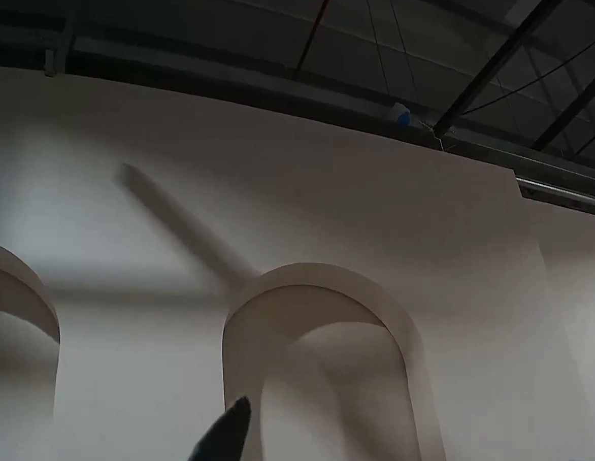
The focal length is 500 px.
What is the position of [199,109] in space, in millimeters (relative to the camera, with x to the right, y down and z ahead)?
(-421, -517, 2271)

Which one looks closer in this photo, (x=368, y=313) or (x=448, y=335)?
(x=448, y=335)

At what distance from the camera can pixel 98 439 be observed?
141.1cm

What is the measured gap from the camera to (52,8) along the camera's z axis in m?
3.758

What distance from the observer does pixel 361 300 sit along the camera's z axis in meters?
2.129

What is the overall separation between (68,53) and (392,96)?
3.012 meters

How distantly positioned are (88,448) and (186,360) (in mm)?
390

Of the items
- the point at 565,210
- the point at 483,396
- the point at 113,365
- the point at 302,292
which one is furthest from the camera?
the point at 565,210

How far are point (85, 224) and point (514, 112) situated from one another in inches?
135.57

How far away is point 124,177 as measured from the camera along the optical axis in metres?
1.956

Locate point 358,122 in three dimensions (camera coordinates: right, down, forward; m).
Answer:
(0.290, -0.547, 2.538)

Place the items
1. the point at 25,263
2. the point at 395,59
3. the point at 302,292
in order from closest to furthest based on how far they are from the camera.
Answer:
the point at 25,263 → the point at 302,292 → the point at 395,59

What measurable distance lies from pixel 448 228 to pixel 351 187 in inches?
19.98

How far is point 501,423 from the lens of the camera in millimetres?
1796

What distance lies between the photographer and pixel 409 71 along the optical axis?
14.698 ft

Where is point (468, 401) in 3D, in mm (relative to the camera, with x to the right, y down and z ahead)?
(660, 663, 1816)

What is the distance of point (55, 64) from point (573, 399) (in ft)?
8.593

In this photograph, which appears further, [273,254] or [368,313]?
[368,313]

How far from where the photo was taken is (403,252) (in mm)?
2166

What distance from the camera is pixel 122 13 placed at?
388.1cm

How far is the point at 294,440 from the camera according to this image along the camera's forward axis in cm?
174.2

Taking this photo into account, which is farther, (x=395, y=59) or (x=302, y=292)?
(x=395, y=59)

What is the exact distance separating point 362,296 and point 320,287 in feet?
0.606
